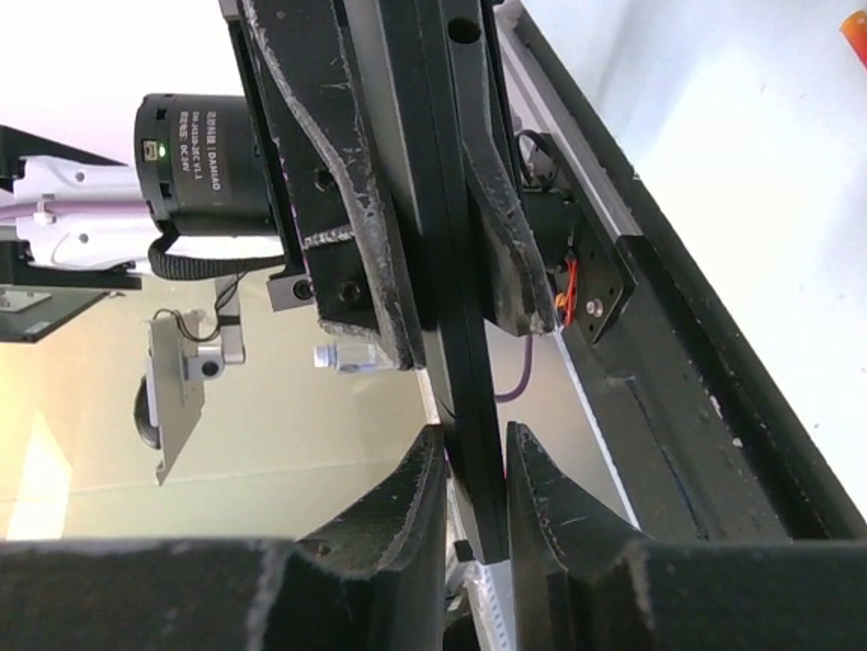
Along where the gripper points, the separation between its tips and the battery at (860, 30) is 179 millimetres.
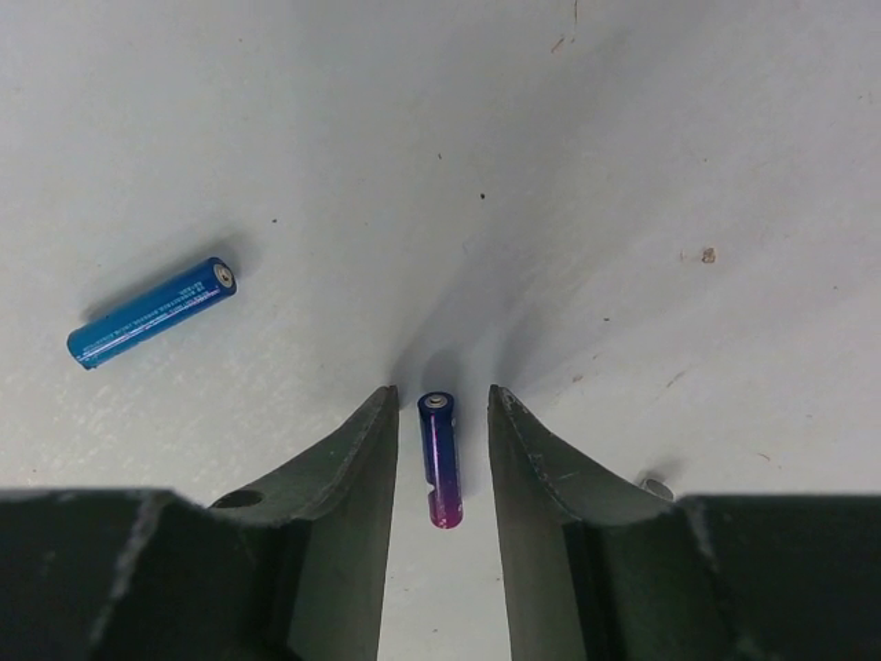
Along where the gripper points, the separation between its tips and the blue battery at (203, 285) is 10 millimetres.
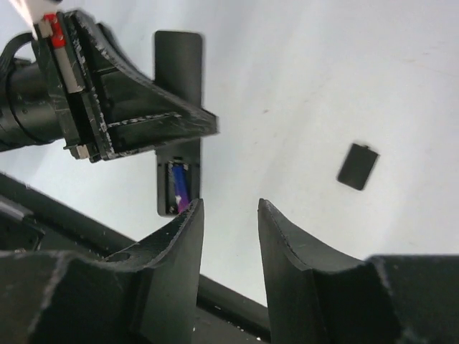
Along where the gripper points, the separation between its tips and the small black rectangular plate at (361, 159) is 176 millimetres.
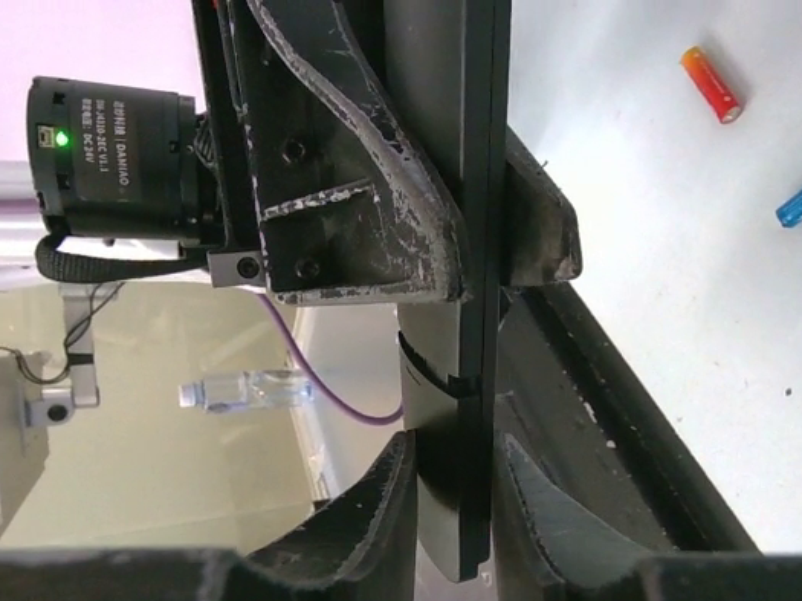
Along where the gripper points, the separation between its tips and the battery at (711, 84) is 194 millimetres.
